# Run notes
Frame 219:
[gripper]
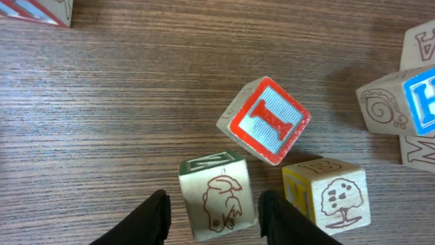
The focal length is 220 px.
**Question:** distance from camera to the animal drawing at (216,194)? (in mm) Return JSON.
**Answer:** {"answer_mm": 94}

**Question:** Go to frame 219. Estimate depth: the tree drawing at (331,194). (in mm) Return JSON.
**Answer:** {"answer_mm": 105}

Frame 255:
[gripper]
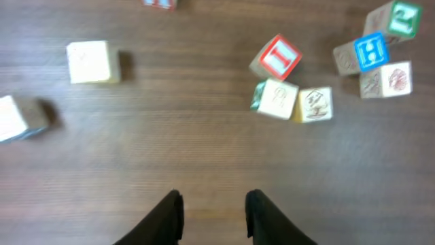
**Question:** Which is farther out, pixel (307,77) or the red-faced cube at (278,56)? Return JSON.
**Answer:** {"answer": "pixel (307,77)"}

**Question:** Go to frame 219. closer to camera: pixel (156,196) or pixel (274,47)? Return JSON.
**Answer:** {"answer": "pixel (156,196)"}

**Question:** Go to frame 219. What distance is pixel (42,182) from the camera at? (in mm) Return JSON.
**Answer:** {"answer_mm": 112}

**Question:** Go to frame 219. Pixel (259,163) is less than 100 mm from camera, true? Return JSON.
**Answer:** {"answer": false}

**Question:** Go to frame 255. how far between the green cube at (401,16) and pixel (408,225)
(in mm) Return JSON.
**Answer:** {"answer_mm": 229}

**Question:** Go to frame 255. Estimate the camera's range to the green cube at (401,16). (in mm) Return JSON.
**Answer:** {"answer_mm": 202}

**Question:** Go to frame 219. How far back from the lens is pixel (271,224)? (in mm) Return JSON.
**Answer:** {"answer_mm": 84}

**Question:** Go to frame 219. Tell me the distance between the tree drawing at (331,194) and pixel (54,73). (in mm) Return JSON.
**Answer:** {"answer_mm": 150}

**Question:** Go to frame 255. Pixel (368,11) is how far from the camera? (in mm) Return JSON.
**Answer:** {"answer_mm": 232}

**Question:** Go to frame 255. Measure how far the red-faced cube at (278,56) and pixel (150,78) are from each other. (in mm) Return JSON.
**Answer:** {"answer_mm": 121}

